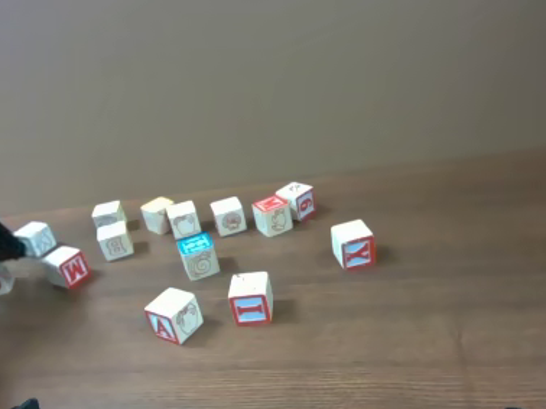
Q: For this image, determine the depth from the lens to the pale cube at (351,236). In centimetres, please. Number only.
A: 40.2
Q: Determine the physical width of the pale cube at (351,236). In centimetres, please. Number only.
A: 3.6
